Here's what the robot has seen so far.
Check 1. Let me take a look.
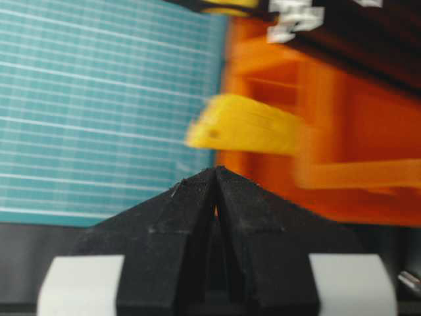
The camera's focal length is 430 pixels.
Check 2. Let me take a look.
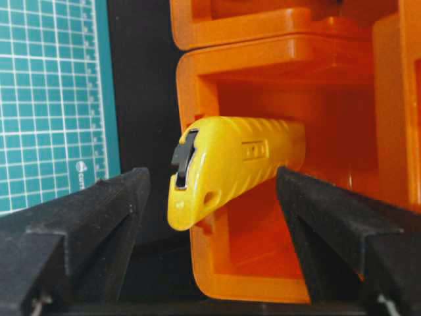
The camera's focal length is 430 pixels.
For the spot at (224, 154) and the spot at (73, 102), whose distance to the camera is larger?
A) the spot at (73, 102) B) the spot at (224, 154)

A

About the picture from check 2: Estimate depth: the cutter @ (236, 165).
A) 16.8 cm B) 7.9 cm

A

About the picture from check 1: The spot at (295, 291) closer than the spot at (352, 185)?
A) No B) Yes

B

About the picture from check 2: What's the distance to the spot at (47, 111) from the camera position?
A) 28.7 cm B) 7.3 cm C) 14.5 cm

A

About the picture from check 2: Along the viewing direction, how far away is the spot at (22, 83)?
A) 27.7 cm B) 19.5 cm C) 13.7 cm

A

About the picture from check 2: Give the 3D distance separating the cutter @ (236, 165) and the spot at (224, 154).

1.1 cm.

